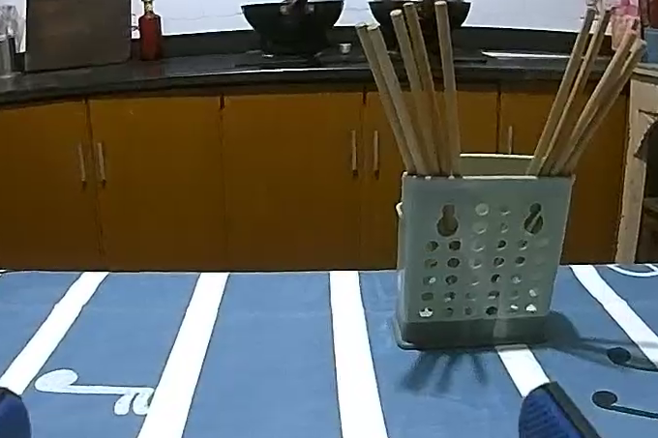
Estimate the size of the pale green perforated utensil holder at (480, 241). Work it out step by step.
True span ≈ 15.6 cm
Opposite edges: (481, 347), (486, 154)
Span in the image = √((486 - 481)² + (347 - 154)²) = 193 px
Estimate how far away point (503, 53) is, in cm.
195.7
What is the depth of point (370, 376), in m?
0.424
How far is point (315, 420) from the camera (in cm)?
37.8
